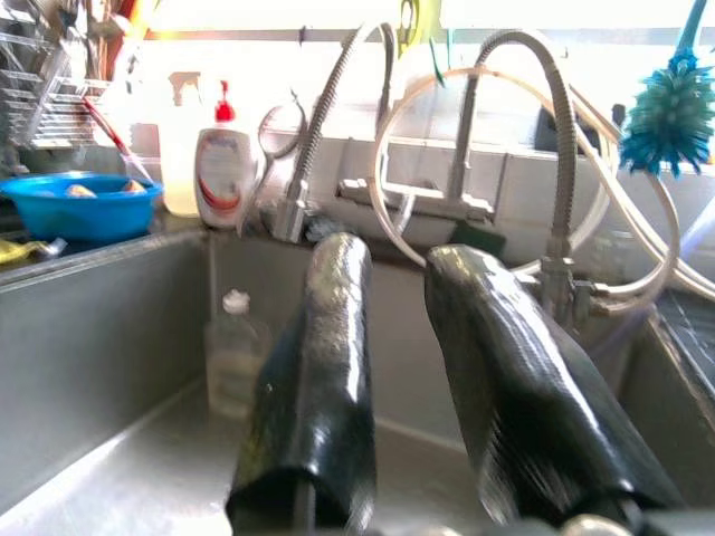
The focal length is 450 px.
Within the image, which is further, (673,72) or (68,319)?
(68,319)

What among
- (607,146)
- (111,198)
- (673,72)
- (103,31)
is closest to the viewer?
(673,72)

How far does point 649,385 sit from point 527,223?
209mm

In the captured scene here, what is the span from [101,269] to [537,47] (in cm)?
47.3

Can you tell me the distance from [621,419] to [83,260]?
0.497 meters

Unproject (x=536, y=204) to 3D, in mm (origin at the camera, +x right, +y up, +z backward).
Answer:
(199, 64, -497)

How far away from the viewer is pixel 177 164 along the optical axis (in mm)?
641

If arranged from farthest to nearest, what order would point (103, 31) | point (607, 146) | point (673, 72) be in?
point (103, 31), point (607, 146), point (673, 72)

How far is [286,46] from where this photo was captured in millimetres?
595

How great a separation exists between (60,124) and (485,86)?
0.550 metres

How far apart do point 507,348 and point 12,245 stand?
0.541 meters

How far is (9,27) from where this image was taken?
1.788ft

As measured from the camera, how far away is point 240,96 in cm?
60.0

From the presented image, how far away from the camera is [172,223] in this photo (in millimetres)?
608

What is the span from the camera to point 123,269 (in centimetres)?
49.3

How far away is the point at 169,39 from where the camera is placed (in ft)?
2.153

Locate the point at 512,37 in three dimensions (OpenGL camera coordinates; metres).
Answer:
(0.141, 0.206, -0.408)

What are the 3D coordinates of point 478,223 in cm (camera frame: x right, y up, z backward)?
(14.2, 4.5, -52.8)

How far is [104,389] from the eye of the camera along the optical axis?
497mm

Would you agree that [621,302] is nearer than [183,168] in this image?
Yes

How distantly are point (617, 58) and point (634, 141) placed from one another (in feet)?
0.663

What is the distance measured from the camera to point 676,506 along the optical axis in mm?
60

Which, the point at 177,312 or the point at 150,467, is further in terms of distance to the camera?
the point at 177,312
